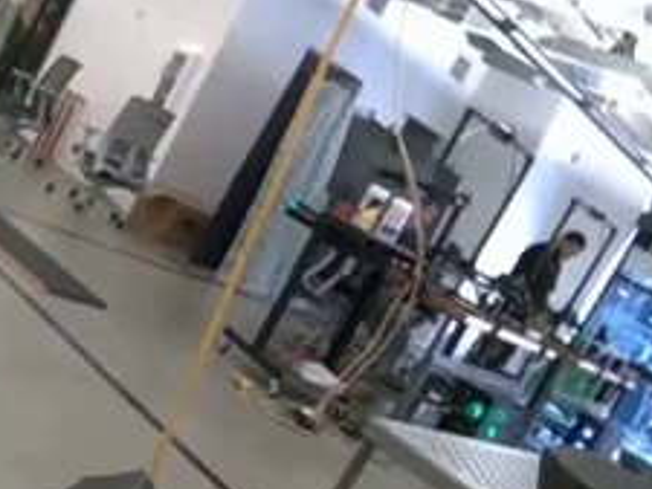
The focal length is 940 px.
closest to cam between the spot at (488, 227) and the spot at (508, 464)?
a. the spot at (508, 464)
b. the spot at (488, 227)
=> a
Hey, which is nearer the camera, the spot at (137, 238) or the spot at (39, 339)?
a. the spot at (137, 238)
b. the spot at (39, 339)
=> b
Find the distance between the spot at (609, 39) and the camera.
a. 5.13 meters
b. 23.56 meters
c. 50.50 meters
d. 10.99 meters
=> a
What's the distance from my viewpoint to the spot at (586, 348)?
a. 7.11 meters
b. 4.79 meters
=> b
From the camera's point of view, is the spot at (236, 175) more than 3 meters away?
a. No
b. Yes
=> b
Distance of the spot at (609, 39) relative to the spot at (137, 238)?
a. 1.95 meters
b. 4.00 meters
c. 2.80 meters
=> c
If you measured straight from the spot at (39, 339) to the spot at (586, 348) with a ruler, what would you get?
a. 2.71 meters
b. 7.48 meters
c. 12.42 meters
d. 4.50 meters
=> a
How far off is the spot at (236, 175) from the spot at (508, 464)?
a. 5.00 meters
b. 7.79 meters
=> a
